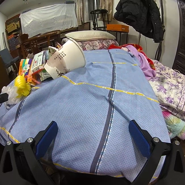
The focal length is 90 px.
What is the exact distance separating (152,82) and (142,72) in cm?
30.3

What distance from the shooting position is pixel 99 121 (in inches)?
4.67

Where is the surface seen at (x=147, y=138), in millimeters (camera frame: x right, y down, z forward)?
(54, 44, 65)

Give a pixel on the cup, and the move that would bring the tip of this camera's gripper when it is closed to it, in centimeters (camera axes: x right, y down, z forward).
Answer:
[66,61], offset (-5.6, -10.6, 3.7)

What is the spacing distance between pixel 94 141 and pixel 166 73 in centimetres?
91.7

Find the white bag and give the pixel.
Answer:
(12, 95)

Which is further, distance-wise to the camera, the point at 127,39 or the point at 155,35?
the point at 127,39

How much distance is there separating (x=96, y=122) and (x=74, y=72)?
122mm

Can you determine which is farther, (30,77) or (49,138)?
(30,77)

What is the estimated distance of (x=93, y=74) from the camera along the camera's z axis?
8.17 inches

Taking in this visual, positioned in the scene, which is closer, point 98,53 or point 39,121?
point 39,121

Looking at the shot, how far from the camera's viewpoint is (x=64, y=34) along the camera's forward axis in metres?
2.528

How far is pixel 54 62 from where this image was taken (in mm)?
155

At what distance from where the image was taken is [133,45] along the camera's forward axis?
2.757ft

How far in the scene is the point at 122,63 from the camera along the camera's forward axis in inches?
10.64

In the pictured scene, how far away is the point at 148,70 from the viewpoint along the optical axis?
457mm

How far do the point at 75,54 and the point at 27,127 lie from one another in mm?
166

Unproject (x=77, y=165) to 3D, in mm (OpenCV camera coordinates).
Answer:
(-18, 84, 74)

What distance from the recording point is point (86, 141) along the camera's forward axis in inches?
3.83
